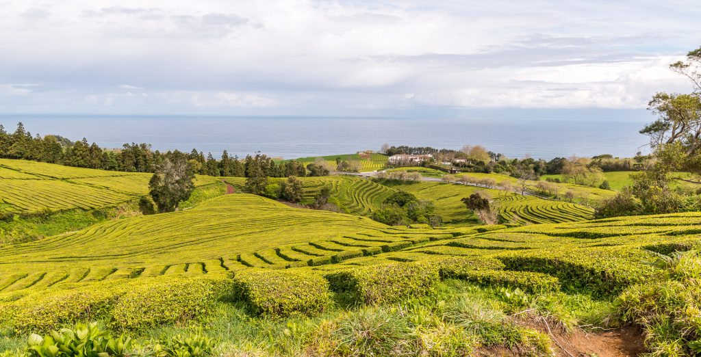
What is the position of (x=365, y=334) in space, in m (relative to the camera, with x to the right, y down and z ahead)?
(0.22, 2.28, 4.90)

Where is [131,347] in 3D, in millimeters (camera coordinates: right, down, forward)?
(-2870, 2214, 4398)

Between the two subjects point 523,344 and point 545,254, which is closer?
point 523,344

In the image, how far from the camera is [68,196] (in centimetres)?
5934

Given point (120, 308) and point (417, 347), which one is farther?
point (120, 308)

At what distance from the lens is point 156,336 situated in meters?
6.36

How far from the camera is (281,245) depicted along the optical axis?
78.3 feet

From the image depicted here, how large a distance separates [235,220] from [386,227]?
1970 cm

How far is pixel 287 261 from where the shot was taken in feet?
62.5

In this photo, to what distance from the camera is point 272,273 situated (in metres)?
8.37

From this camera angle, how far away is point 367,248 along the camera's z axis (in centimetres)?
1923

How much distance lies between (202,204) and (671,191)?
6803 centimetres

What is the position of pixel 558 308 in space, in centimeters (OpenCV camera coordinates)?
(354, 221, 571)

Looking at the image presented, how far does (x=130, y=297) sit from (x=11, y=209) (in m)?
60.4

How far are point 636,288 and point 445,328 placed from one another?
3854mm

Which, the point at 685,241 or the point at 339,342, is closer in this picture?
the point at 339,342

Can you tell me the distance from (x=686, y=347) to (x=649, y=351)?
1.42 feet

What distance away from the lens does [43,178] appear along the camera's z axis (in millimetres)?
73188

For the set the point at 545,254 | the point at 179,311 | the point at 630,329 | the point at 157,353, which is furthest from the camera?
the point at 545,254

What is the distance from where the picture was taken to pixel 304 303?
6.95 m

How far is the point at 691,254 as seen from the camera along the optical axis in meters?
6.48

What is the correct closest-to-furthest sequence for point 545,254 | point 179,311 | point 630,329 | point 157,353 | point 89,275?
point 157,353
point 630,329
point 179,311
point 545,254
point 89,275

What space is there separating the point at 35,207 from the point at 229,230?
3779 cm
